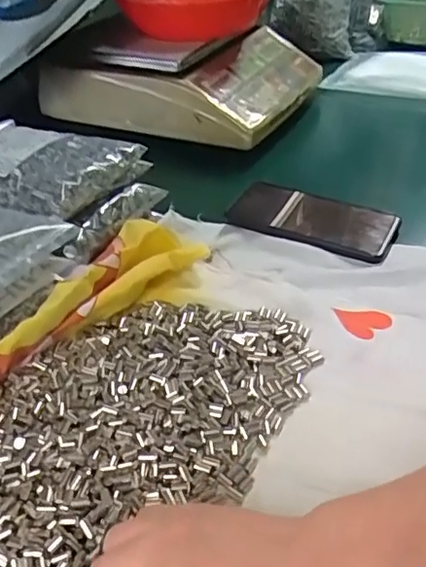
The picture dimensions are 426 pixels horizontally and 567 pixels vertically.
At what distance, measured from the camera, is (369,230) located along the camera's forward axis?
1.787 feet

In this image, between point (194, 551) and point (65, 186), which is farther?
point (65, 186)

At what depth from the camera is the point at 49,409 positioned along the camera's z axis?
375 millimetres

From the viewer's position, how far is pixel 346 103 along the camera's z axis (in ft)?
2.855

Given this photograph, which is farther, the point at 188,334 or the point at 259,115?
the point at 259,115

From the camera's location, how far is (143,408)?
37.1cm

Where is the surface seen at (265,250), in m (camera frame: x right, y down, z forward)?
(0.051, -0.032, 0.552)

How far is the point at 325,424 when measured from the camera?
1.215 ft

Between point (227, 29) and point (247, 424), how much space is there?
0.606 meters

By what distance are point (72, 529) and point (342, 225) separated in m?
0.388

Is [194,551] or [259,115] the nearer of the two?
[194,551]

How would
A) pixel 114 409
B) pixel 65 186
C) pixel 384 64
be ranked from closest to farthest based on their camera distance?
pixel 114 409 < pixel 65 186 < pixel 384 64

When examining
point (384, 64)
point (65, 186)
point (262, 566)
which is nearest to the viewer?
point (262, 566)

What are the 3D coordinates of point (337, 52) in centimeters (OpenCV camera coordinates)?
(21.8, -39.9, 101.2)

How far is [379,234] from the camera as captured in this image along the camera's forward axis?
541 millimetres

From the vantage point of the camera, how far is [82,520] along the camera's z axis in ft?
1.001

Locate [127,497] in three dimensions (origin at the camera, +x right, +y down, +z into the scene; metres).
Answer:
(-0.050, 0.126, 0.318)

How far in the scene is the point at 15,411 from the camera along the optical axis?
378 millimetres

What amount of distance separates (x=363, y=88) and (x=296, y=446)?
68.2 centimetres

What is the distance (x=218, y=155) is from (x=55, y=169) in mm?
288

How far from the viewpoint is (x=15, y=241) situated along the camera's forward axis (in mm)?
406

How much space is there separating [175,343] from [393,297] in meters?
0.190

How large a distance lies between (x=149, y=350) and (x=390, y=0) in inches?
35.50
